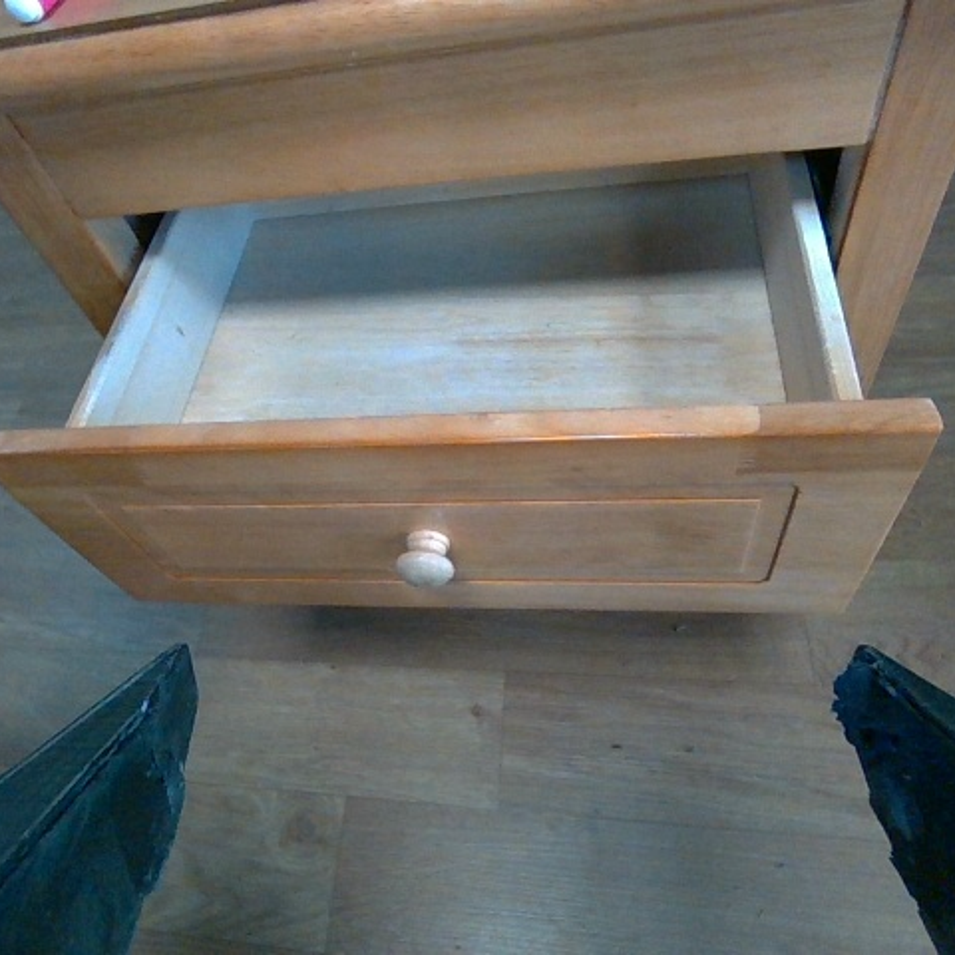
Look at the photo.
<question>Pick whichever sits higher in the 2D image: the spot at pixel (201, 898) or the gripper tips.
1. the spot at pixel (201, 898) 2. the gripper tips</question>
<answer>2</answer>
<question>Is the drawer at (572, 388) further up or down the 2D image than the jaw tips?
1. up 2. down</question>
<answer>1</answer>
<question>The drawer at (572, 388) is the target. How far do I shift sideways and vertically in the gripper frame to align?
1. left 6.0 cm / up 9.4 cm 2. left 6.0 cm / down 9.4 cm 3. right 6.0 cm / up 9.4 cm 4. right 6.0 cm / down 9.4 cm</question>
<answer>4</answer>
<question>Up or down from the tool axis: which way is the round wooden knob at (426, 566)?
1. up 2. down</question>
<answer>2</answer>
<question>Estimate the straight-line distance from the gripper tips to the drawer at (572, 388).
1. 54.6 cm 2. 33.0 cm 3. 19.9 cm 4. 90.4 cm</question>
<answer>2</answer>
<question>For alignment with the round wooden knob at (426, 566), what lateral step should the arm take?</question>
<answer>left 1.4 cm</answer>
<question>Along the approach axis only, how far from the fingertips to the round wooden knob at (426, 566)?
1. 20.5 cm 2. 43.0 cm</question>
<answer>1</answer>
